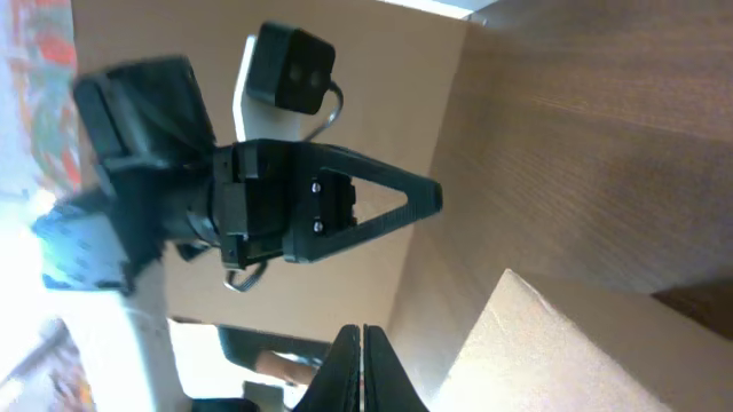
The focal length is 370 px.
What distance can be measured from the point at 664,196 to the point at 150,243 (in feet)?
1.165

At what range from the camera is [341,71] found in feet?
2.519

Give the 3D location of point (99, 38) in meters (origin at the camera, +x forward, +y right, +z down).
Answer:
(0.717, -0.515, -0.324)

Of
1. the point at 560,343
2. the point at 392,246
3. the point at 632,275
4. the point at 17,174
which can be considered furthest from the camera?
the point at 17,174

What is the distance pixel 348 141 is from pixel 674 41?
2.011ft

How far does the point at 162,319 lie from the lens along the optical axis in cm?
30.7

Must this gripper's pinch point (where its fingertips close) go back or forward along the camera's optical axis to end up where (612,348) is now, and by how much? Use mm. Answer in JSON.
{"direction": "forward", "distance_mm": 56}

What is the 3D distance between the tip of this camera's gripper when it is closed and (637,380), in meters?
0.107

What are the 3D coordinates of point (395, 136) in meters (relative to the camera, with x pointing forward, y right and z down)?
(0.822, 0.072, -0.150)

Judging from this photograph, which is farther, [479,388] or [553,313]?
[479,388]

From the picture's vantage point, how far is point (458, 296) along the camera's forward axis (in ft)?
1.791

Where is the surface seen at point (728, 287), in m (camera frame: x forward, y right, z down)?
(0.198, 0.196, 0.045)

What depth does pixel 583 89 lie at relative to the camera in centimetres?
34.7

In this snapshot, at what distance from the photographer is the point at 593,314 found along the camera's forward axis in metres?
0.182

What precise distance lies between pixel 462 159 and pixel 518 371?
48.0 cm

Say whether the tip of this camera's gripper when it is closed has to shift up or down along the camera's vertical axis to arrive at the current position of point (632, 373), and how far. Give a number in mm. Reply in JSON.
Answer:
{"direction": "down", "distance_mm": 27}

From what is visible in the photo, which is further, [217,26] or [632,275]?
[217,26]

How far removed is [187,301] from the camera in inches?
35.52

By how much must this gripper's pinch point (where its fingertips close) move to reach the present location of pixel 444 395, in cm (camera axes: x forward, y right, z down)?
(15.5, 5.6, 9.4)

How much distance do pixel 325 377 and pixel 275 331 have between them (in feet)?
3.104

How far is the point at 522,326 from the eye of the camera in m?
0.197

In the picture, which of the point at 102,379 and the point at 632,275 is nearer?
the point at 632,275

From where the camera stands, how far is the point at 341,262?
2.929ft

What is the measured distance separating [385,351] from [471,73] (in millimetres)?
671

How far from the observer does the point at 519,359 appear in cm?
19.0

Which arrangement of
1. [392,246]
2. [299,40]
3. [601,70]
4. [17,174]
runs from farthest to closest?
[17,174] → [392,246] → [601,70] → [299,40]

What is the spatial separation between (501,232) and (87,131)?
0.418 metres
